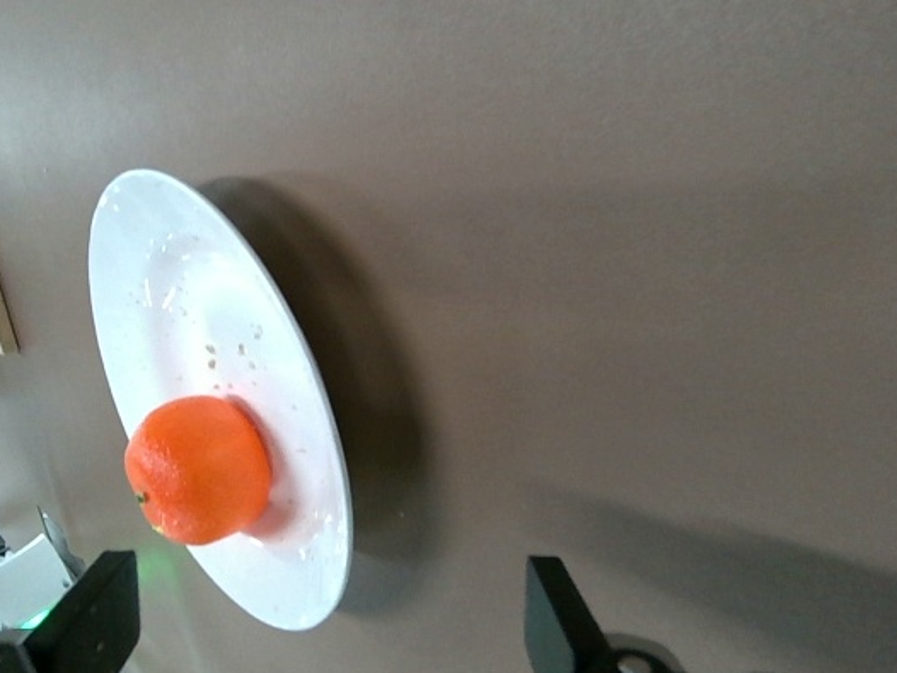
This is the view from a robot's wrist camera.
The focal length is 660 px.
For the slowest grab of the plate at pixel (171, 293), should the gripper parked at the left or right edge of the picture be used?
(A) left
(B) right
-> (B) right
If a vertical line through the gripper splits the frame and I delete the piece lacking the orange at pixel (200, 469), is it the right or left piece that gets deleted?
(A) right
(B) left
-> (A) right
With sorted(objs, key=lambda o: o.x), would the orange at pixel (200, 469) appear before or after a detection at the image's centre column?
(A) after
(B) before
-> (B) before
